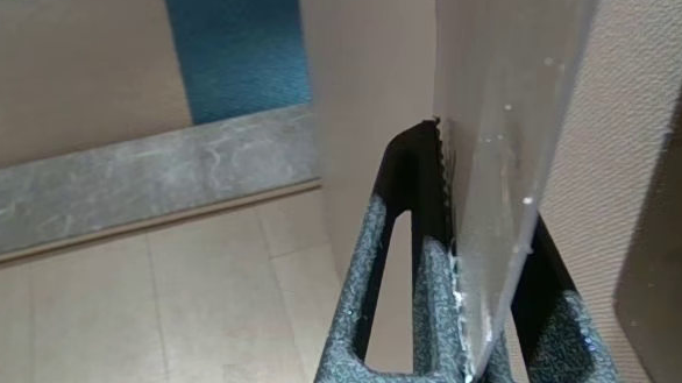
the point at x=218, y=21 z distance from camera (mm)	1785
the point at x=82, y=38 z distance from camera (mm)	1766
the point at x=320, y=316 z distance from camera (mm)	1191
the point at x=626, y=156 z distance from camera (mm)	185
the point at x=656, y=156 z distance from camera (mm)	158
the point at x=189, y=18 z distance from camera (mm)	1799
